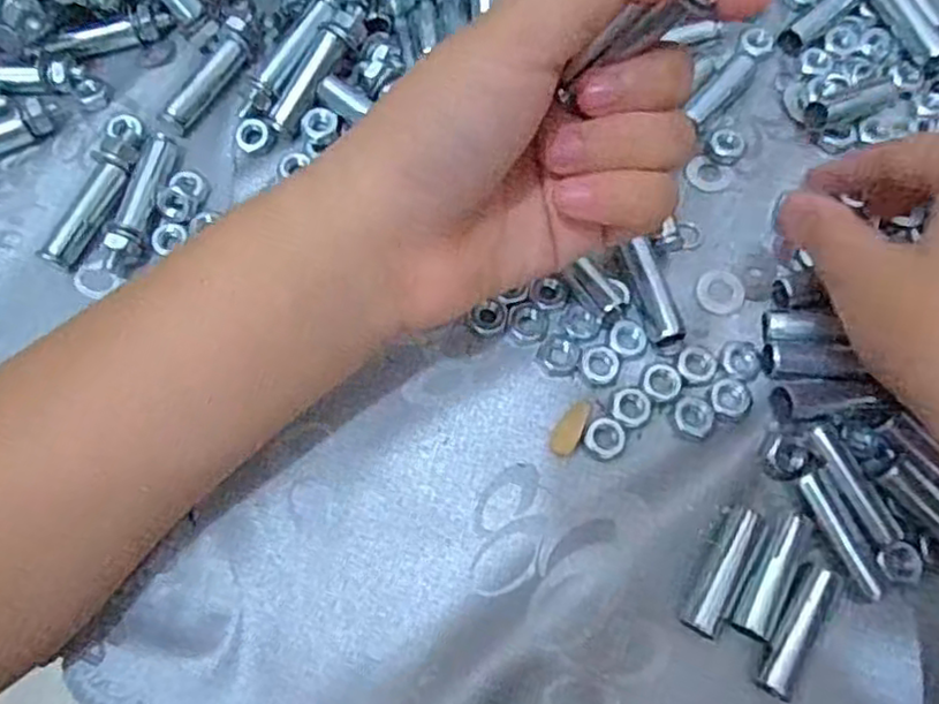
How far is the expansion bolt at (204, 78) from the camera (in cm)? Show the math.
Edge pixels: (249, 20), (172, 132)
Real size ≈ 5.2 cm
Apparent size = √((249 − 172)² + (132 − 20)²) = 136 px
Focal length ≈ 790 px
Depth = focal length × real size ÷ apparent size = 790 × 5.2 ÷ 136 = 30.2 cm
